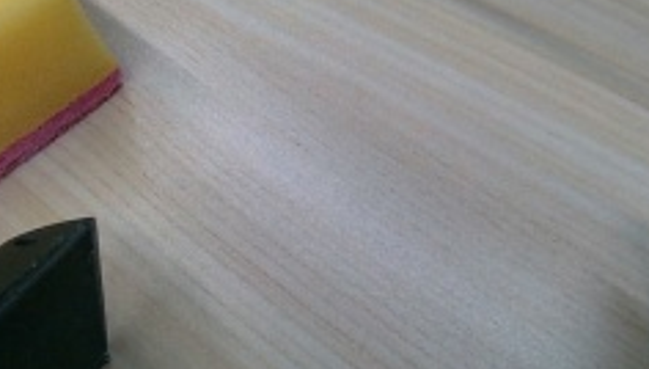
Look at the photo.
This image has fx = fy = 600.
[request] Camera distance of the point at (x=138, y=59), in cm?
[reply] 12.6
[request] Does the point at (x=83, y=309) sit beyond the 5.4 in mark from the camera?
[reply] Nope.
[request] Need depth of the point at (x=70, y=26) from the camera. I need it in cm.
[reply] 10.2
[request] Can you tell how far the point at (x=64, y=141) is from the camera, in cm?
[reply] 11.6
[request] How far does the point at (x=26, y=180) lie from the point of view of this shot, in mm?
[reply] 112
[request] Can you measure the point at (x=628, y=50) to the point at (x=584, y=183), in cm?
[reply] 3.6
